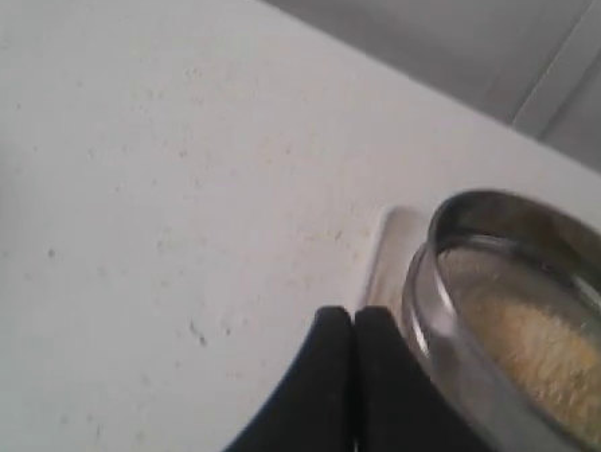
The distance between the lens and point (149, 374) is 312 millimetres.
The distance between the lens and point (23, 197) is 363 millimetres.
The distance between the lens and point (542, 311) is 437 millimetres.
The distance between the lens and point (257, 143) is 497 millimetres.
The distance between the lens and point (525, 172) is 645 millimetres.
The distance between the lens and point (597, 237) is 467 millimetres.
